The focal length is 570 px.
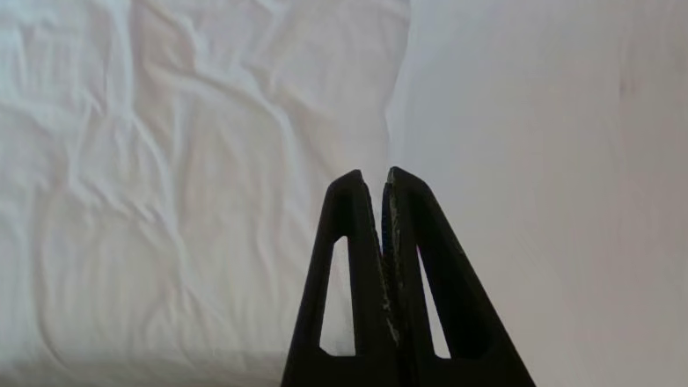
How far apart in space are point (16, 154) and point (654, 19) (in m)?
0.676

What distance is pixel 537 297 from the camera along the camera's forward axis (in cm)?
42.1

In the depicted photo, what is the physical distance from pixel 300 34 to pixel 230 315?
34.2 centimetres

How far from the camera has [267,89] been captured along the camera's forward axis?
0.671 metres

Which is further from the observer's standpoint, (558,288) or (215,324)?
(215,324)

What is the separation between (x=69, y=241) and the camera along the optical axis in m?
0.626

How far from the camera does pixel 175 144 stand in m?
0.656

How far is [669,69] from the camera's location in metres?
0.435

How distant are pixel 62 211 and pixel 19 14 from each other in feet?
0.954

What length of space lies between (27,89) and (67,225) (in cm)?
19.4

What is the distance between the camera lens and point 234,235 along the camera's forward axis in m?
0.616

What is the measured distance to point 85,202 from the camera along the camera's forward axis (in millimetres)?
641

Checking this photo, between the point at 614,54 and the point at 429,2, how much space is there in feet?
0.658

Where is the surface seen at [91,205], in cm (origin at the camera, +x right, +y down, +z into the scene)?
(-28.6, 1.4, 63.9)

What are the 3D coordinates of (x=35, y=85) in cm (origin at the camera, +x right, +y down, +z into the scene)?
(-38.1, -13.3, 69.8)

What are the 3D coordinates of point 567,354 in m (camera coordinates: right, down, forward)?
(0.161, 0.116, 0.406)

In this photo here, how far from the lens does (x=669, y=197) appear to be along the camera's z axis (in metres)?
0.413

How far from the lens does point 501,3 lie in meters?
0.497

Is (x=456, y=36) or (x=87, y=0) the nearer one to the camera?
(x=456, y=36)

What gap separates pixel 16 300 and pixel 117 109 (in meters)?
0.243

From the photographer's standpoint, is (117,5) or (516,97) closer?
(516,97)
